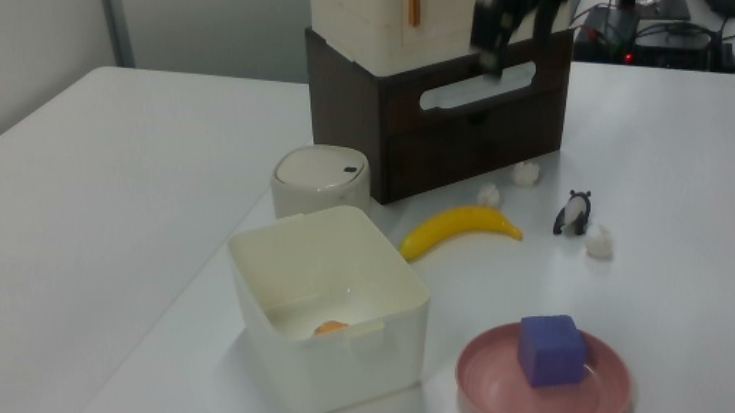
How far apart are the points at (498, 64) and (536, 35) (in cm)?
9.5
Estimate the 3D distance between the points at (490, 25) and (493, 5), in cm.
2.2
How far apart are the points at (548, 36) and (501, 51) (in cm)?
9.4
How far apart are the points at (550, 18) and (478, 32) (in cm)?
11.4
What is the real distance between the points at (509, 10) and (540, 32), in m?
0.10
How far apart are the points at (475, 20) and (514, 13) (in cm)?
4.5
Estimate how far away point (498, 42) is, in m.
0.96
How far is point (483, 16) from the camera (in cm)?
93.9
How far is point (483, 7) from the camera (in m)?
0.93
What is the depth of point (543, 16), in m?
1.02
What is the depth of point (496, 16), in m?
0.93
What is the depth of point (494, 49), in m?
0.97
